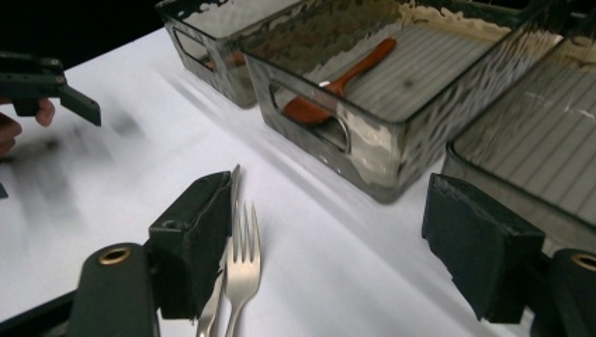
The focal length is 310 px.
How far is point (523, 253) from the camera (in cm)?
6.5
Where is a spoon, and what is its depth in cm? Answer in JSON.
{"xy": [301, 110], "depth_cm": 27.0}
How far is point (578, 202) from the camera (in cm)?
19.2
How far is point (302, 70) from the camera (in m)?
0.33
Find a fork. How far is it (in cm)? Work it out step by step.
Pixel: (242, 266)
Edges: (227, 268), (261, 271)
Apparent size = sqrt((261 - 227)**2 + (271 - 268)**2) = 34 px
Real size ~ 2.3 cm
Depth = focal length * real size / apparent size = 310 * 2.3 / 34 = 21.0 cm
